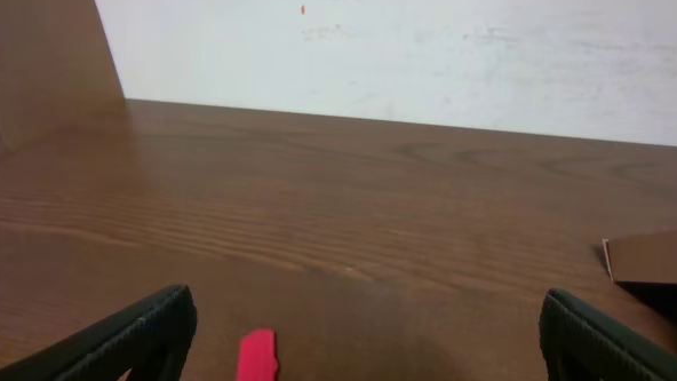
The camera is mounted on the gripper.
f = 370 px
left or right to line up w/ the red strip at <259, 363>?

left

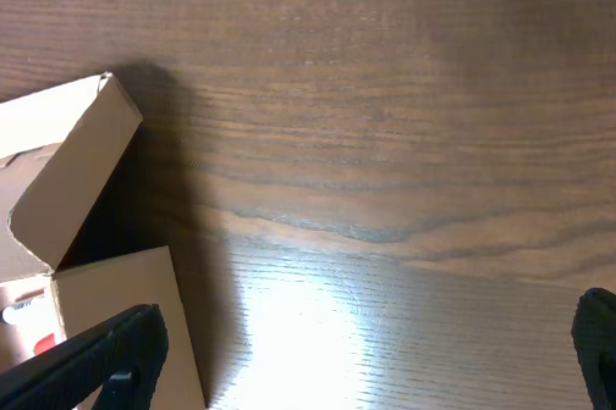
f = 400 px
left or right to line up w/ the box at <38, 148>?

left

